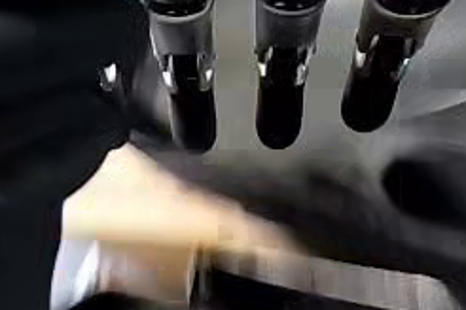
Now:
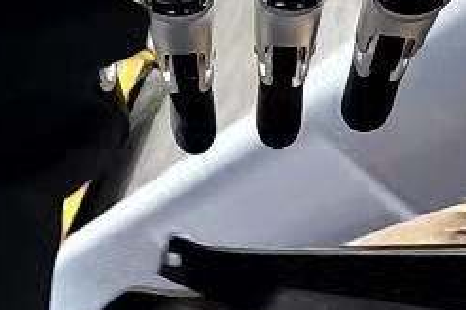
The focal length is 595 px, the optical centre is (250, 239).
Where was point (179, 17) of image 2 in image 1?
on the gripper
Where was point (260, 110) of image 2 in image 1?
on the gripper
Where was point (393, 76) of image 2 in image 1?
on the gripper
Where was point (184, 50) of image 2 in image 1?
on the gripper
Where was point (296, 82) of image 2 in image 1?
on the gripper
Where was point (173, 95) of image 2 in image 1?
on the gripper
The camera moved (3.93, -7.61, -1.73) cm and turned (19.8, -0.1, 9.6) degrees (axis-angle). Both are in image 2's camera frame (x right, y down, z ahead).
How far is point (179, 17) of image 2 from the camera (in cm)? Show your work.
Same point in image 1: it moves with the camera, so can't triangulate
Depth ≈ 13.7 cm
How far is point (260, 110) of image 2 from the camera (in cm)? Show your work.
Same point in image 1: it moves with the camera, so can't triangulate
Depth ≈ 18.3 cm
